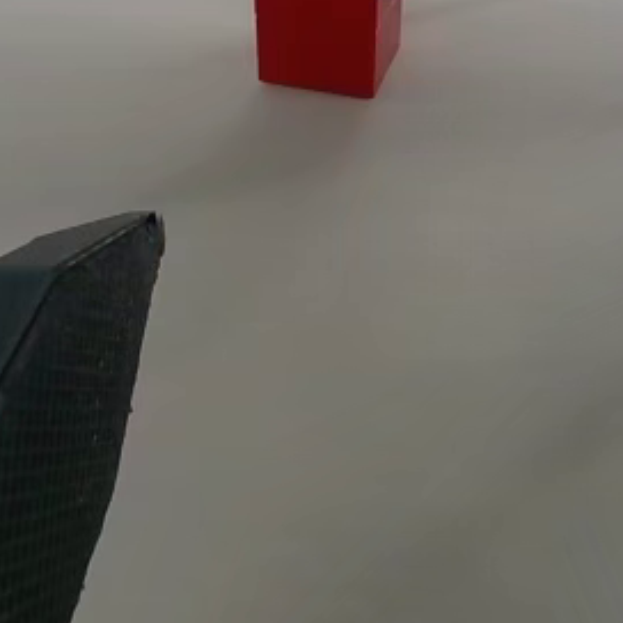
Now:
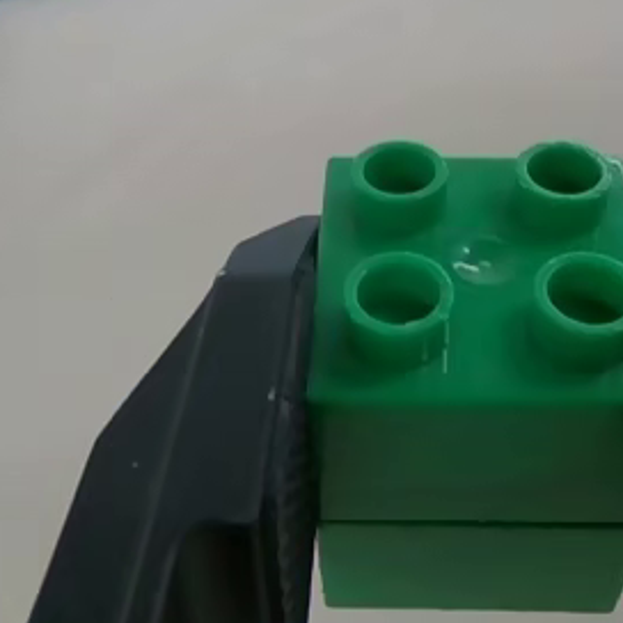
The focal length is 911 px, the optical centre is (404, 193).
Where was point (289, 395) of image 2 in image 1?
on the gripper
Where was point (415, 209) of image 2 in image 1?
moved
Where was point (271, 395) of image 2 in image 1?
on the gripper
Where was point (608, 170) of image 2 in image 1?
moved
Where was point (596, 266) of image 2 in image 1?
on the gripper
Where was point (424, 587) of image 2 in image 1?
on the gripper
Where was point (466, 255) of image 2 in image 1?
moved
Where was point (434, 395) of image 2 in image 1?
moved
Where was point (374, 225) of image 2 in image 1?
moved
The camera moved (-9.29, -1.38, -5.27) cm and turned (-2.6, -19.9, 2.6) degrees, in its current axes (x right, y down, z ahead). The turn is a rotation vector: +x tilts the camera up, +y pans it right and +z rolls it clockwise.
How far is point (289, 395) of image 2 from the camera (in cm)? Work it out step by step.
Match in image 1: it moves with the camera, so can't triangulate
Depth by eye ≈ 6.6 cm
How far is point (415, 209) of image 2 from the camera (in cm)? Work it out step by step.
Match in image 1: it moved, so can't triangulate
Depth by eye ≈ 8.5 cm
